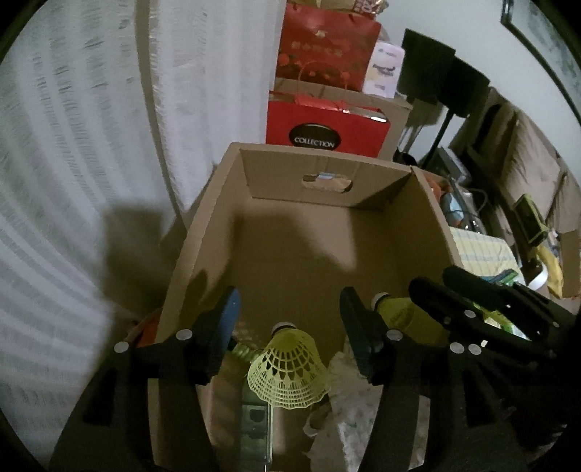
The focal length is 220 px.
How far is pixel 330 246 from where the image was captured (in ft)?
0.880

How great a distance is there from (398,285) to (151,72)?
1.067ft

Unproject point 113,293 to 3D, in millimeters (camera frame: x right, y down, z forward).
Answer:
(-254, 79, 243)

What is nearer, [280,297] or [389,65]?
[280,297]

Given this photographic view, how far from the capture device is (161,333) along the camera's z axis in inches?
4.42

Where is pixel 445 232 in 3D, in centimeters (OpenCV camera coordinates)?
(15.3, -0.6, 17.9)

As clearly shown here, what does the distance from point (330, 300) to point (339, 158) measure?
159 mm

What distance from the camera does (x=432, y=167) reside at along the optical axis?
2.784ft

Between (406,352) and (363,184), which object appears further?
(363,184)

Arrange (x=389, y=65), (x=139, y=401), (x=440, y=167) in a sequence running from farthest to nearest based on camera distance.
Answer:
(x=440, y=167)
(x=389, y=65)
(x=139, y=401)

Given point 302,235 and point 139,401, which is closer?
point 139,401

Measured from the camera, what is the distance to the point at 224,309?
0.096m

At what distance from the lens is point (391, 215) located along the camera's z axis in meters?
0.285

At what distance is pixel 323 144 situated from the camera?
47.1cm

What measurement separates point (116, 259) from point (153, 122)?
178mm

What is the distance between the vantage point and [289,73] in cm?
41.6

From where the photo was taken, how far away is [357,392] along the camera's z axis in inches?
4.77

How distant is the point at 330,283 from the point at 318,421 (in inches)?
5.76

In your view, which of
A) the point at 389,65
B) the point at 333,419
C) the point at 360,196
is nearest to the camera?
the point at 333,419

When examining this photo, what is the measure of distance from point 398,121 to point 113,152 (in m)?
0.598

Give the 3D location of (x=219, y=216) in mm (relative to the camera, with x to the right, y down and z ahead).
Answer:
(-62, -20, 194)

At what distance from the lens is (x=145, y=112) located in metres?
0.143

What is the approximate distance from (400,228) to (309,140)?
307 mm
